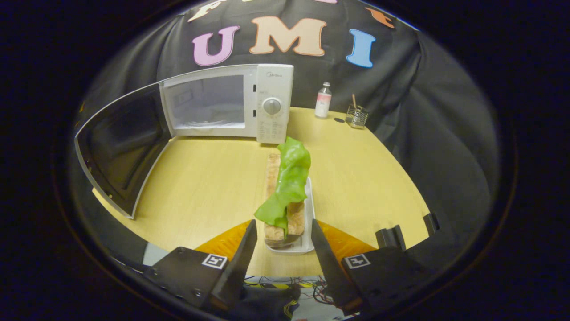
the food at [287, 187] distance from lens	0.12 metres.
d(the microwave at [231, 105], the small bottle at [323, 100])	0.40 metres.
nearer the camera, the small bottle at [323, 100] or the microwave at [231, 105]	The microwave.
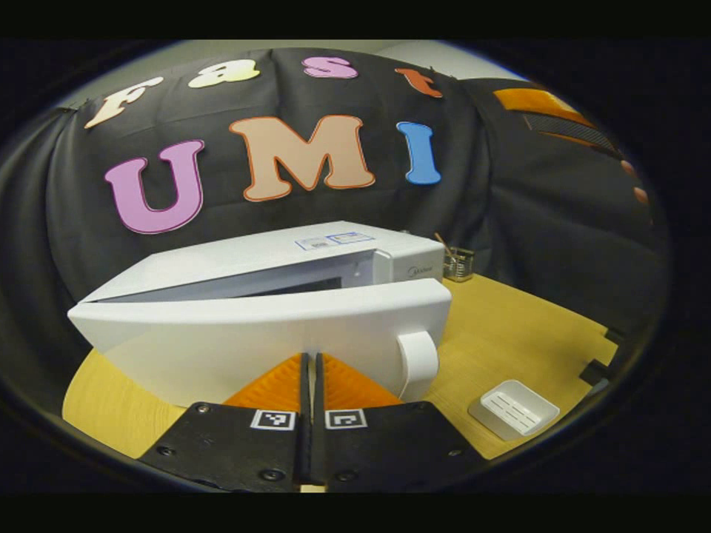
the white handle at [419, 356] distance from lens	0.14 metres.
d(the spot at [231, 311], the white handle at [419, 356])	0.12 metres.
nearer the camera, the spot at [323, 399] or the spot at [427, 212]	The spot at [323, 399].
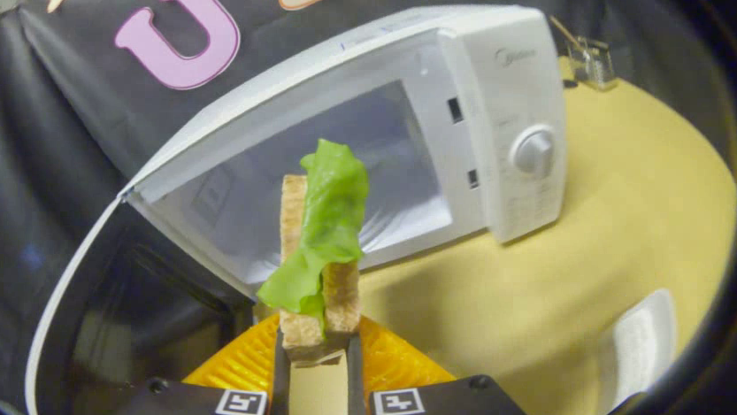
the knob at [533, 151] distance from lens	0.21 metres.
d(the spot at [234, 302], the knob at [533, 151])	0.38 metres.
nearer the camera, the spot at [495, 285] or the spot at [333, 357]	The spot at [333, 357].
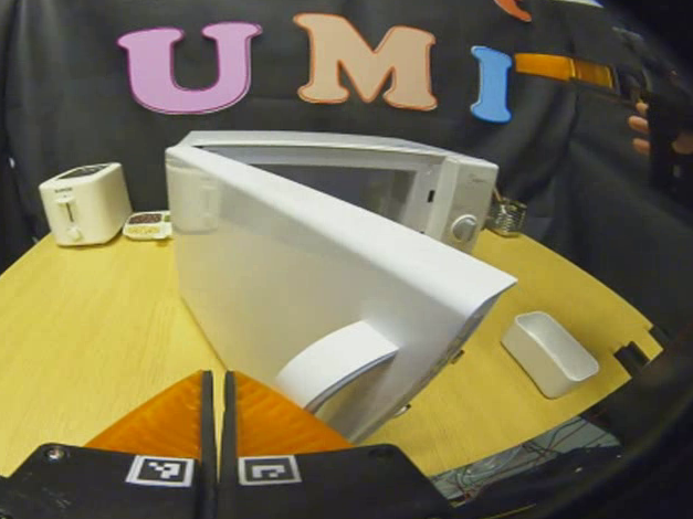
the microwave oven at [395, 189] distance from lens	0.50 metres.
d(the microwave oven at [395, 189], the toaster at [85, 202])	0.51 metres.
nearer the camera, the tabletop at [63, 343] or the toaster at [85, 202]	The tabletop.
